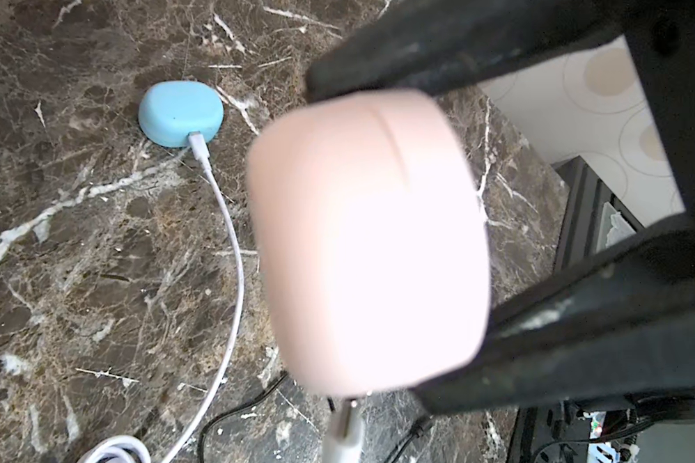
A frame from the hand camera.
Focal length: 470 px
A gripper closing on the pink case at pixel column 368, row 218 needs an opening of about three centimetres.
